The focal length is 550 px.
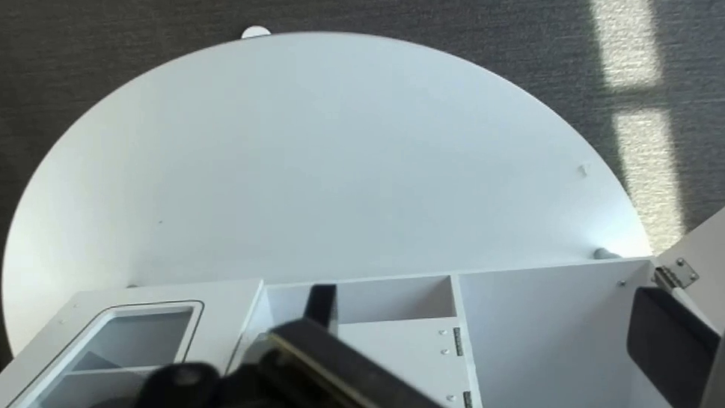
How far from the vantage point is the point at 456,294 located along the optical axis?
66.0 centimetres

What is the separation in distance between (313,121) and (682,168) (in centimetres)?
126.4

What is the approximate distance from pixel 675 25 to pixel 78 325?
1.482m

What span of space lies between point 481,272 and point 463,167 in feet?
0.461

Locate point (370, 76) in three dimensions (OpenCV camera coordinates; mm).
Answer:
(11, -158, 692)

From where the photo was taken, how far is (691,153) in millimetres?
1511

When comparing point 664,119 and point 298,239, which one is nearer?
point 298,239

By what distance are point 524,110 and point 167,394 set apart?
0.667 meters

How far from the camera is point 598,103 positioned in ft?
4.841

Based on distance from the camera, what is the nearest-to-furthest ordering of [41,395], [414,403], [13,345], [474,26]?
[414,403] < [41,395] < [13,345] < [474,26]

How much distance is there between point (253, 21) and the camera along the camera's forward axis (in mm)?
1444

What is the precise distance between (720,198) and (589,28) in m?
0.641

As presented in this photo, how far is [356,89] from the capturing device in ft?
2.291

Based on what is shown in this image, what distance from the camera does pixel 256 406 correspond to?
106mm

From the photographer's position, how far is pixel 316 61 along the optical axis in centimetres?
68.9

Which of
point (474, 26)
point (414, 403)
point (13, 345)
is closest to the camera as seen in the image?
point (414, 403)

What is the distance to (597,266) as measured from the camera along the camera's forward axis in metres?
0.689

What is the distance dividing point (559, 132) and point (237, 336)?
471 millimetres

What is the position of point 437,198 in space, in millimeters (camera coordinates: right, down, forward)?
(102, -8, 743)

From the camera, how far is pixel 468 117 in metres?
0.704

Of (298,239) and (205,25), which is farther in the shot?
(205,25)

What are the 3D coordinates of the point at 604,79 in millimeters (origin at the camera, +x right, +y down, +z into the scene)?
(645, -330, 1453)
